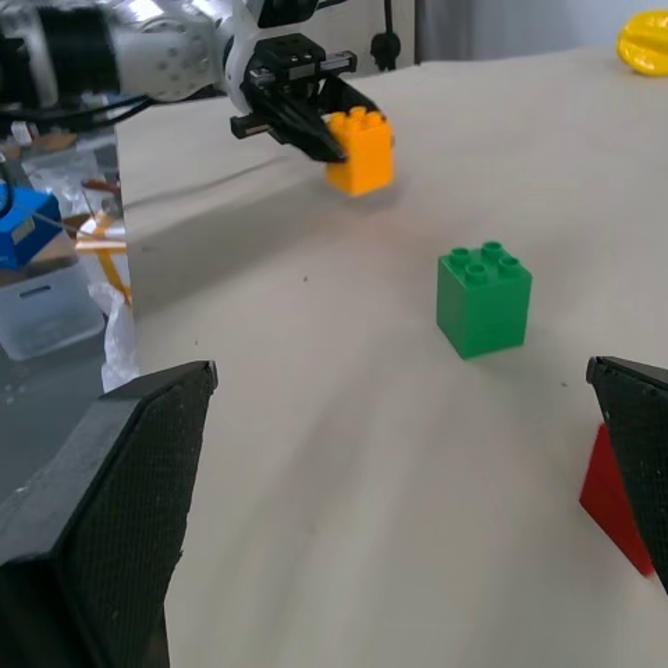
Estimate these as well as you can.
**Question:** Could you estimate how far the green cube is from the camera?
**Answer:** 22.8 centimeters

**Question:** check: width of the green cube < 2.2 centimeters?
**Answer:** no

